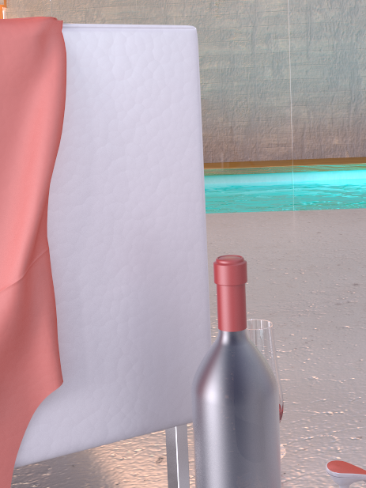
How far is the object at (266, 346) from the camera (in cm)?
123.4
